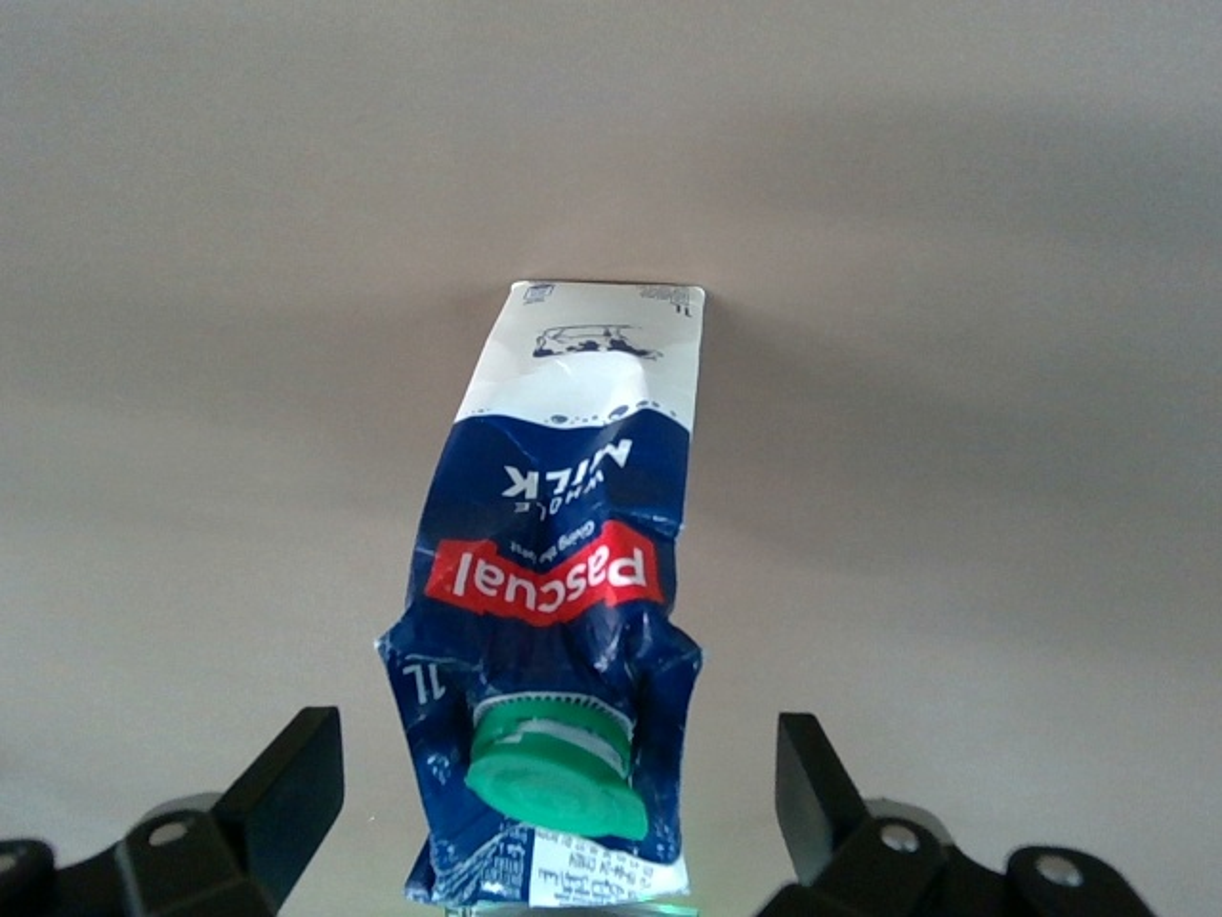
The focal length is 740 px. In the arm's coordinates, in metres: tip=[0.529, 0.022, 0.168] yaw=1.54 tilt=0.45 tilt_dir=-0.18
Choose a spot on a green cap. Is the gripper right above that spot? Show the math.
Green cap: pixel (548, 753)
Spot straight below the gripper: (566, 730)
Offset right in the picture ≈ 0.001 m
Offset up in the picture ≈ 0.028 m, after correcting for the viewing angle (in raw pixels, the point is below the landing spot)
Picture right, in the arm's axes = (cos(yaw), sin(yaw)) = (cos(1.54), sin(1.54)) = (0.031, 1.000)
Picture up, in the arm's axes = (-sin(yaw), cos(yaw)) = (-1.000, 0.031)
Move = offset right × picture right + offset up × picture up = 0.001 × (0.031, 1.000) + 0.028 × (-1.000, 0.031) = (-0.028, 0.002) m
Goal = tip + move = (0.529, 0.022) + (-0.028, 0.002) = (0.501, 0.024) m
Length of the move = √((-0.028)² + 0.002²) = 0.028 m
Lined up (within 0.02 m)? 0.028 ≥ 0.02, so no
